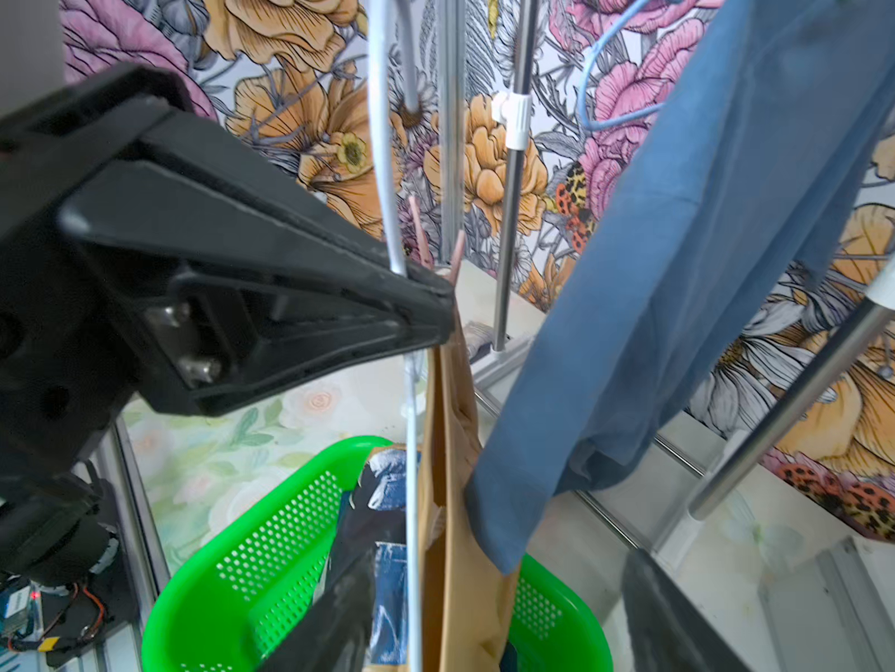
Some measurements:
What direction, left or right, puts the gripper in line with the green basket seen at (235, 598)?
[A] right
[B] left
B

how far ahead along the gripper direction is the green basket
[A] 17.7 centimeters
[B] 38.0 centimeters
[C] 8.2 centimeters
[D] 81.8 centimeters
A

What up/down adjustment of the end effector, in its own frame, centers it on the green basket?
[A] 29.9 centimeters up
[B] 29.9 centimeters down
B

